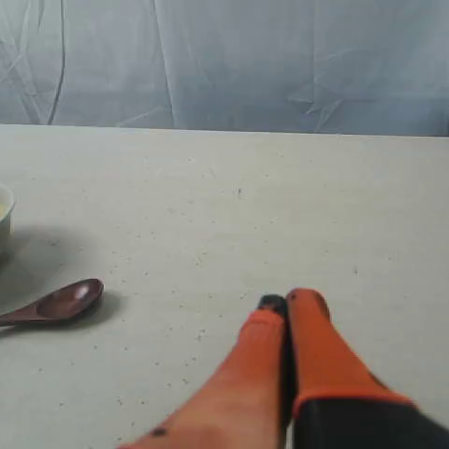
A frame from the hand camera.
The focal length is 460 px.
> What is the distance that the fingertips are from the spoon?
30.6 centimeters
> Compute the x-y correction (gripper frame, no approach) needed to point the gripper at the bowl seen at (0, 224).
23.0 centimeters to the left, 7.4 centimeters down
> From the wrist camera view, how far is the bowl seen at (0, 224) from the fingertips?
35.0 centimeters
